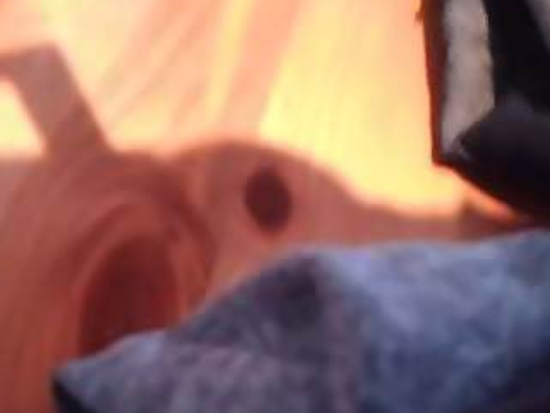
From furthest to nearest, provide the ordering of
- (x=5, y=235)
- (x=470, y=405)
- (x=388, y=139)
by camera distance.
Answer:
(x=388, y=139) → (x=5, y=235) → (x=470, y=405)

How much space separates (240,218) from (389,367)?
0.260 ft

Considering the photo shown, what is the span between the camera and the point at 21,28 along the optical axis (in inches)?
6.07

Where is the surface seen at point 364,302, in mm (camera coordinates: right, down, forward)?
(10, 11, 90)

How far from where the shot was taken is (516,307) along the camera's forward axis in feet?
0.307

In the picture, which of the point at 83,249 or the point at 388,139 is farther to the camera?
the point at 388,139

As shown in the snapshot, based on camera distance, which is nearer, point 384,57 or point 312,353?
point 312,353

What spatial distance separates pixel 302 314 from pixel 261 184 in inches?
2.80

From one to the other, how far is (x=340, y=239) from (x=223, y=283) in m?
0.030

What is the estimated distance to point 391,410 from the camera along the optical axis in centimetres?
8.0

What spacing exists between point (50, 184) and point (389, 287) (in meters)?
0.077

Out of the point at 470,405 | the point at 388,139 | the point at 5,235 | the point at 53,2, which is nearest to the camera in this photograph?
the point at 470,405

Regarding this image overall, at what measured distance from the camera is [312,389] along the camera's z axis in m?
0.087

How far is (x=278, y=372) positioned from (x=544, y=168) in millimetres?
114

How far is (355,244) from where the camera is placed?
16.9cm

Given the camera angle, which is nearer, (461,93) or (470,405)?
(470,405)

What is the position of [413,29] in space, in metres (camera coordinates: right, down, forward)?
(0.034, -0.043, 0.199)

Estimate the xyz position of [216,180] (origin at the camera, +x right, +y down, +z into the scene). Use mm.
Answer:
(-12, -5, 160)

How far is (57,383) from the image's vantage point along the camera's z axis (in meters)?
0.126

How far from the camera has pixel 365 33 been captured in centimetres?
19.2

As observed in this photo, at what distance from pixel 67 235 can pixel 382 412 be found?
0.081 metres

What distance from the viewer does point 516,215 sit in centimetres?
19.1

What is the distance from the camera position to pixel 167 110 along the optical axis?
161 millimetres
